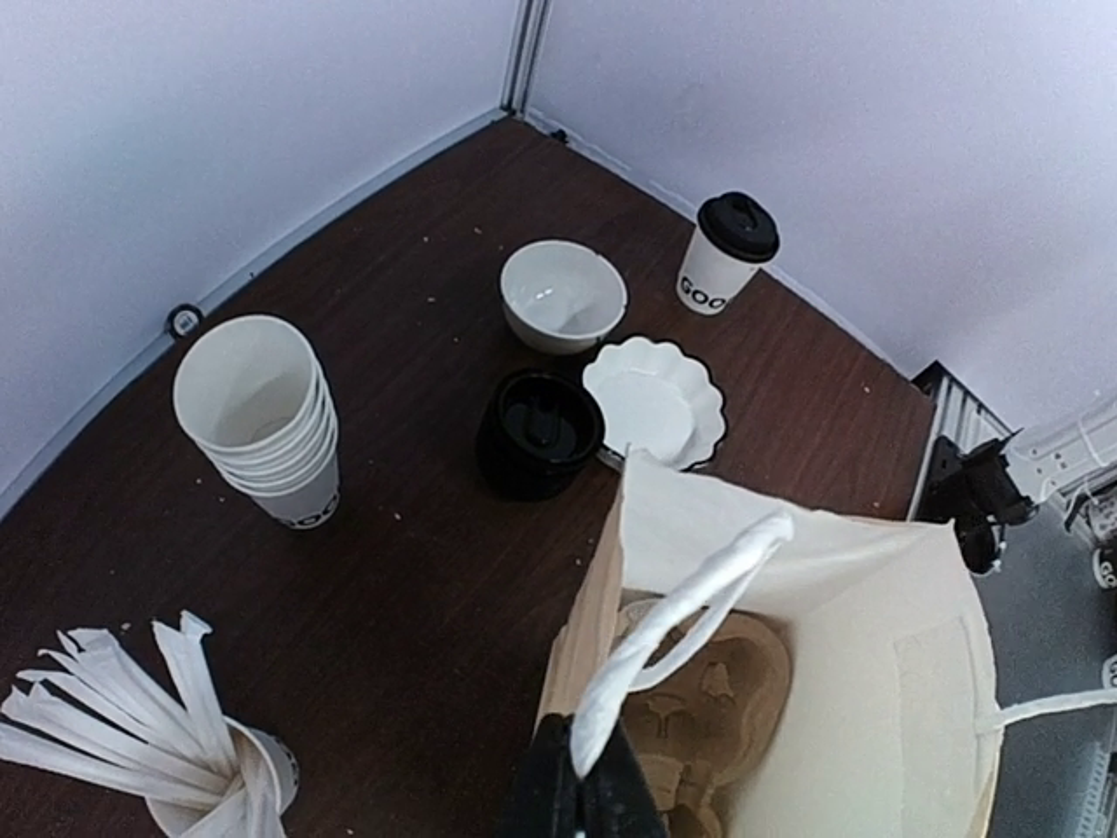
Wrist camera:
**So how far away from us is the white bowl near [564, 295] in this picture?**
568 mm.

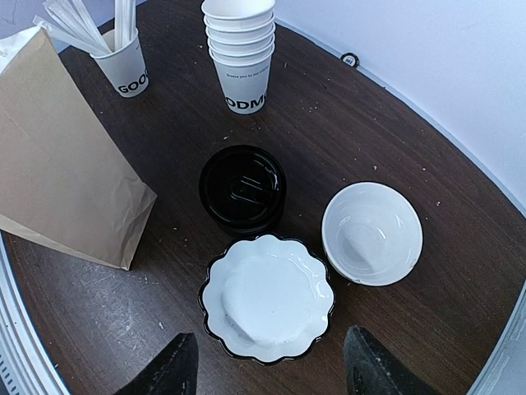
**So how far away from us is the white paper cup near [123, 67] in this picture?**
380 mm.

